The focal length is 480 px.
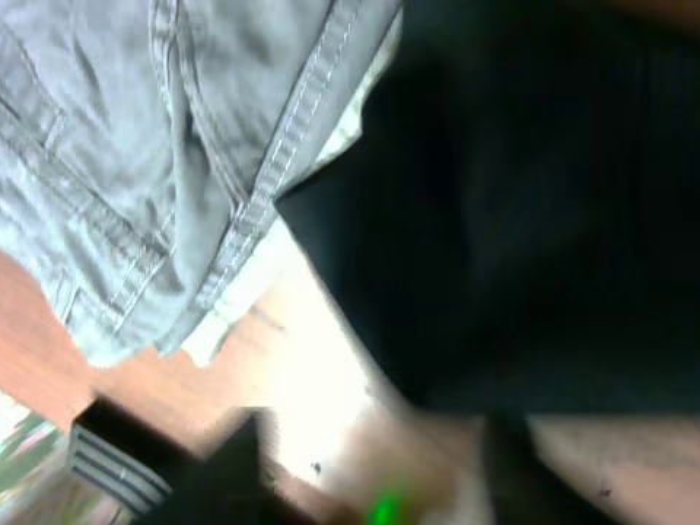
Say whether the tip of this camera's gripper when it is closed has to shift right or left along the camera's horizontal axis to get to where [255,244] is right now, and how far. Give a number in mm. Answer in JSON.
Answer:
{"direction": "left", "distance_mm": 42}

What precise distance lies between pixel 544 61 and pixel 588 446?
162 millimetres

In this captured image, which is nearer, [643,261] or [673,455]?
[643,261]

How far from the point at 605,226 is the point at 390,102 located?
82 mm

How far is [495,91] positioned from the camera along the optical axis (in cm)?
14.5

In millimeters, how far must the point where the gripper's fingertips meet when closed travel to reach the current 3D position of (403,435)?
152

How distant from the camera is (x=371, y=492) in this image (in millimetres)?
263

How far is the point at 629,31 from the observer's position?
128mm

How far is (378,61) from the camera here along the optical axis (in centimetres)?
15.3

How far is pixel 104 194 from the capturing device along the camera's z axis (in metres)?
0.19

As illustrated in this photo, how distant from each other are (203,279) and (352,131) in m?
0.09

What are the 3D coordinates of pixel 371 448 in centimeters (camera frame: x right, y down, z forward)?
(1.1, 9.7, 24.8)

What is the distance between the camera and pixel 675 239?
5.77 inches

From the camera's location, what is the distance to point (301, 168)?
0.569 ft

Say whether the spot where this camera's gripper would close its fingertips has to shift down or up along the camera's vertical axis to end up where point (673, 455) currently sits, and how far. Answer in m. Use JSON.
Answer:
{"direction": "down", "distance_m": 0.047}

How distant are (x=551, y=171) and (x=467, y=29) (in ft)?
0.17

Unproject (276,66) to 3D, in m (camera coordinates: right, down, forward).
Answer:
(-0.023, -0.062, 0.150)

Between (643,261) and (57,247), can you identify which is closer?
(643,261)

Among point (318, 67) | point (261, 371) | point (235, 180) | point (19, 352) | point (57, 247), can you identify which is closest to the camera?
point (318, 67)

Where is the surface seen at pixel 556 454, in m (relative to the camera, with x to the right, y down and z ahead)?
(0.094, 0.087, 0.210)

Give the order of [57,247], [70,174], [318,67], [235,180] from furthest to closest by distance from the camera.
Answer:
[57,247] → [70,174] → [235,180] → [318,67]

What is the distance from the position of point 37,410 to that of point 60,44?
0.908ft

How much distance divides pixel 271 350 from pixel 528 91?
16.5 cm

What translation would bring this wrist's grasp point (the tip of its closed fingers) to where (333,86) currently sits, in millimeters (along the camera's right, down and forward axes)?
(-9, -92, 61)

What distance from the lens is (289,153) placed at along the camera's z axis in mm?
170

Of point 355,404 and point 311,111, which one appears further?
point 355,404

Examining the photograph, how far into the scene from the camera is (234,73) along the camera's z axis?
5.95 inches
